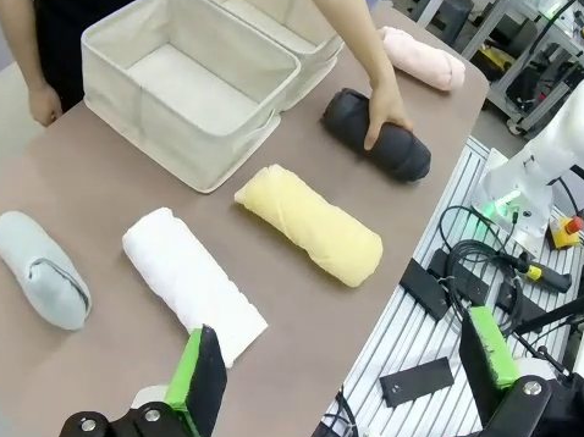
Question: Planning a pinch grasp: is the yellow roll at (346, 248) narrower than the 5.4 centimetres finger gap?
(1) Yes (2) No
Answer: (2)

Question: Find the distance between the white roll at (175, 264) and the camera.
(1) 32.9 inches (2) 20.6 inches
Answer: (2)

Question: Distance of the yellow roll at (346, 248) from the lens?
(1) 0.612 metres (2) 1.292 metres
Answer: (1)

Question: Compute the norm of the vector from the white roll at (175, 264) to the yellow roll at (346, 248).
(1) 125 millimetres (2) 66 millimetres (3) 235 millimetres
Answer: (3)

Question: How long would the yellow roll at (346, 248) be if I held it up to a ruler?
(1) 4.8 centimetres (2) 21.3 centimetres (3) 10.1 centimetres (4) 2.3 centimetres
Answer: (2)

